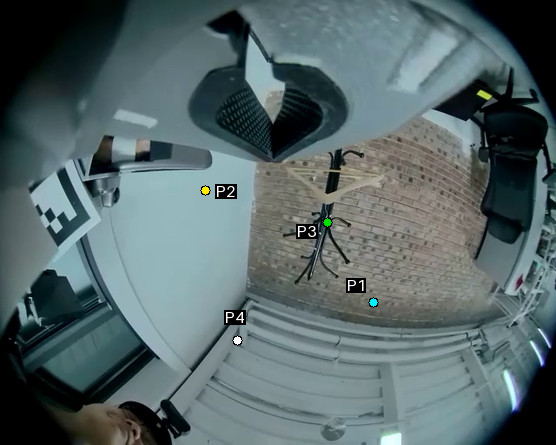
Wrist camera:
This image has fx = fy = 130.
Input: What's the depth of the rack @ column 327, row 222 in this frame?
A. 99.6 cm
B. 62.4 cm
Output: B
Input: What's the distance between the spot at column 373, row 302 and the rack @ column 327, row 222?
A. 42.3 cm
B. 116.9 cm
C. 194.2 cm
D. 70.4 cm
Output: B
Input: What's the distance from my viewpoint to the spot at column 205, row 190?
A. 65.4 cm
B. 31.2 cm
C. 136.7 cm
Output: A
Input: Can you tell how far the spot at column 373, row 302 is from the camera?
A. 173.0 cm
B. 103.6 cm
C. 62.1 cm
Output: B
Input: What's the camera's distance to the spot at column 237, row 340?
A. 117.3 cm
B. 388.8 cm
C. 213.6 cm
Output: A
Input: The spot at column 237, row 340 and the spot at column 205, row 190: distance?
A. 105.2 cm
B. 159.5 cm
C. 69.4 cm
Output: B
